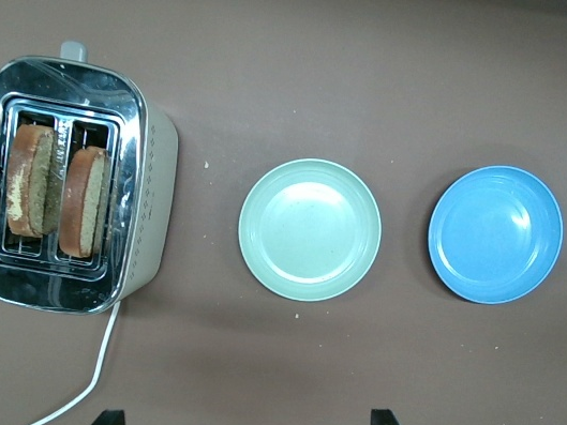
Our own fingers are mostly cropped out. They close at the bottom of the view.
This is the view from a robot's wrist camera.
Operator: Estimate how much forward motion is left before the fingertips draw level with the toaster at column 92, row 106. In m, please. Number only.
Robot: 0.249
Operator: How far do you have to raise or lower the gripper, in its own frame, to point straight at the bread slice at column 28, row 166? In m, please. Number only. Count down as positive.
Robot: -0.127
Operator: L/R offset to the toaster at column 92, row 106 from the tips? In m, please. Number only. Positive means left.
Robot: +0.166
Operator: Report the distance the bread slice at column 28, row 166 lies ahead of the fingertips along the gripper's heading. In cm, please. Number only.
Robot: 20.6
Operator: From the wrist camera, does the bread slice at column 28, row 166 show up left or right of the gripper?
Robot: left
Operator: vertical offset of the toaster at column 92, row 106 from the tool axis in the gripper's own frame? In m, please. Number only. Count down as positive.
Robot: -0.190
